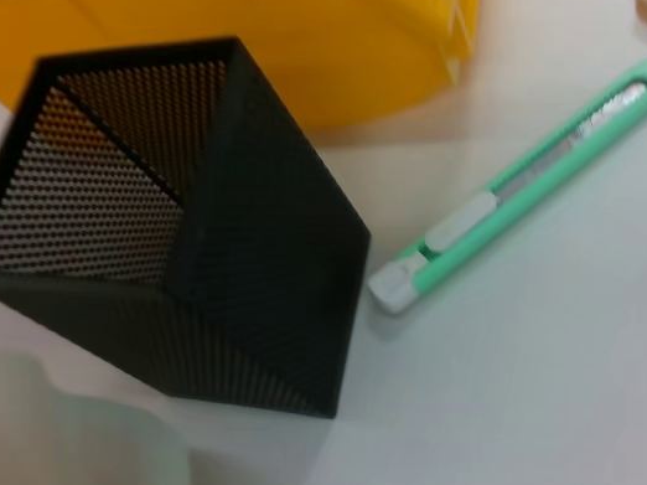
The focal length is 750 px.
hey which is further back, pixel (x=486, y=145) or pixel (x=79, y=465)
Pixel (x=486, y=145)
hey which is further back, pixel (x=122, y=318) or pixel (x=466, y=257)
Pixel (x=466, y=257)
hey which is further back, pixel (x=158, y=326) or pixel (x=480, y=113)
Pixel (x=480, y=113)
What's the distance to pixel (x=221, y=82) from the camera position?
8.3 inches
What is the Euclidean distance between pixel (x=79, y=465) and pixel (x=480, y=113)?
7.4 inches
